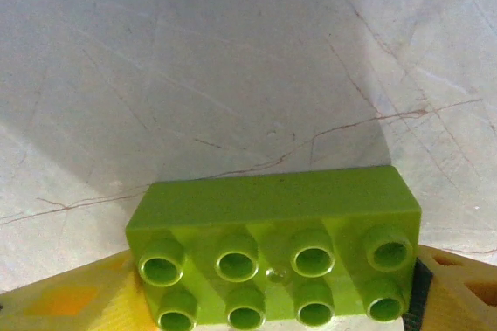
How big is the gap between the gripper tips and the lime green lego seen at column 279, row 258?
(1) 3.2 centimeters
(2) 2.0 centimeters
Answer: 2
